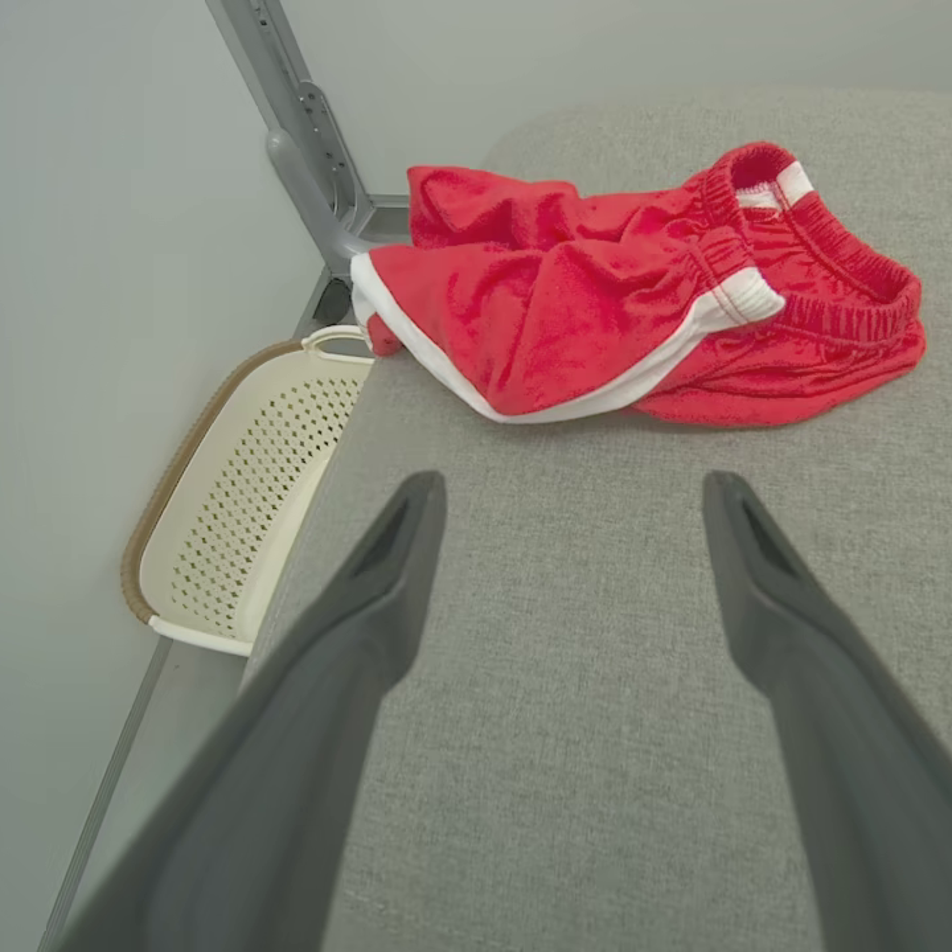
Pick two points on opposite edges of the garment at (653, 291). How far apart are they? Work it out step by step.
Real size ≈ 27.1 cm
Edges: (355, 313), (911, 273)
Size in pixels = √((911 − 355)² + (313 − 273)²) = 557 px
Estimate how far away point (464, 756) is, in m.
0.228
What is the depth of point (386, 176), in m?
0.889
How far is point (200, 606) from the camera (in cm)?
56.8
